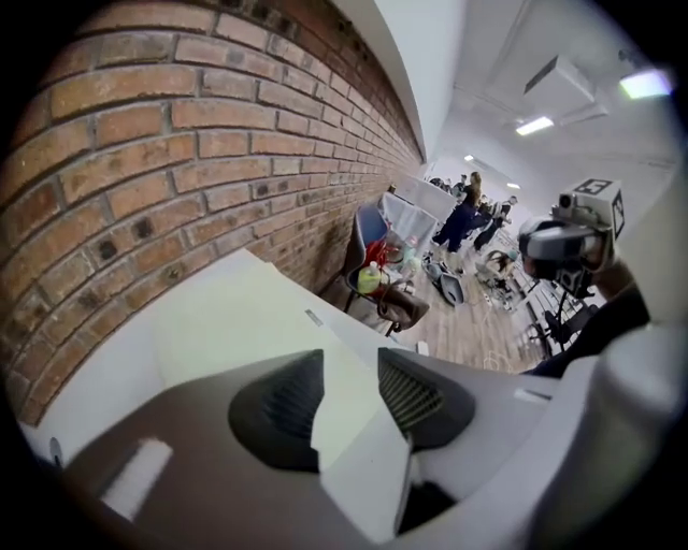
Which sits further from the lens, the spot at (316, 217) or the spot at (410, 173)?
the spot at (410, 173)

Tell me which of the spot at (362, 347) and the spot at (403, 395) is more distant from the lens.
the spot at (362, 347)

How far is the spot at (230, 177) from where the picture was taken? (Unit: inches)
10.9 inches

